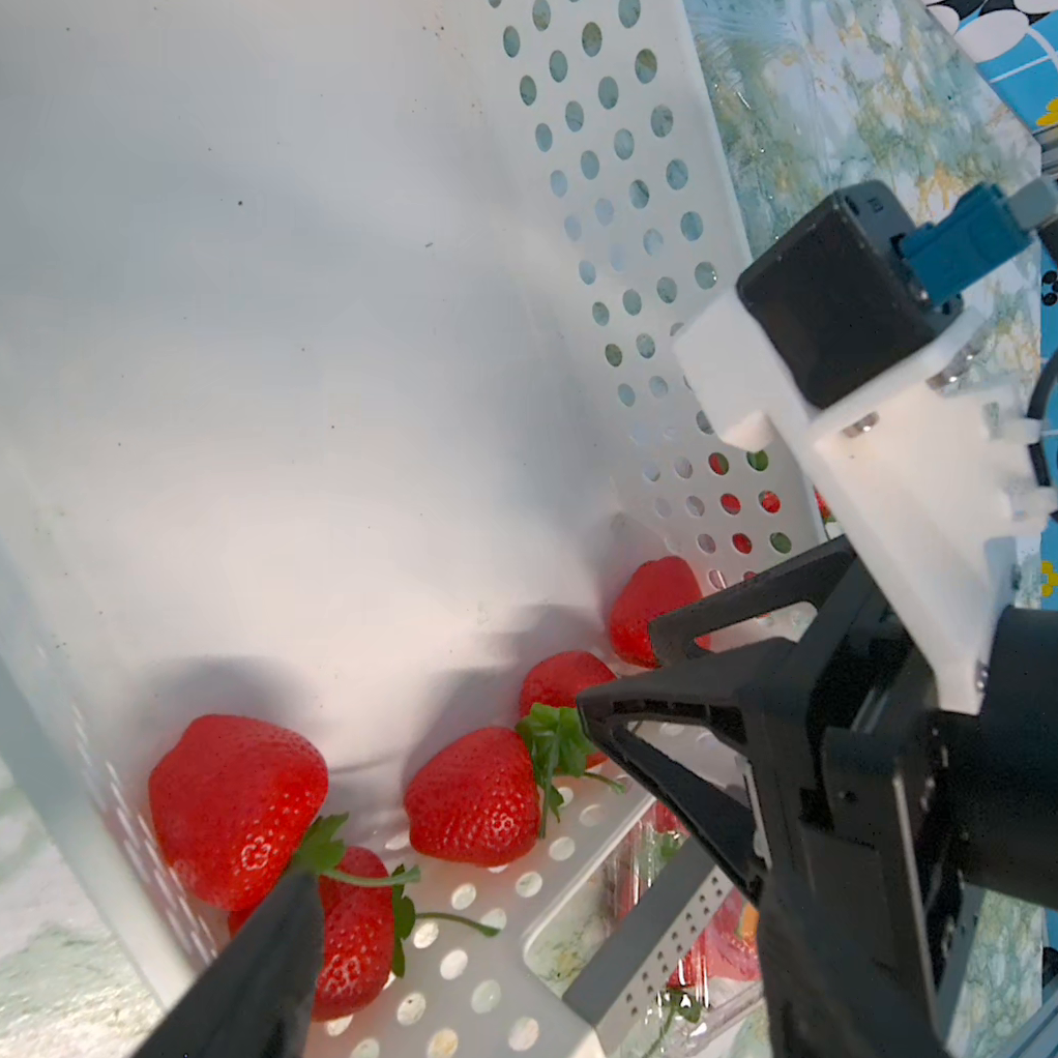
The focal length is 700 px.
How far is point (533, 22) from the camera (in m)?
0.231
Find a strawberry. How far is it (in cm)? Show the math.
Location: (241, 781)
Opposite edges: (158, 764), (297, 844)
Size in the image = √((297 − 158)² + (844 − 764)²) = 160 px
Actual size ≈ 4.2 cm
Depth = focal length × actual size / size in the image = 700 × 4.2 / 160 = 18.4 cm
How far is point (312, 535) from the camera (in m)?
0.214
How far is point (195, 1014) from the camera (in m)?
0.068
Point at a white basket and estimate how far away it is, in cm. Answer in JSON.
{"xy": [158, 263], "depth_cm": 19.0}
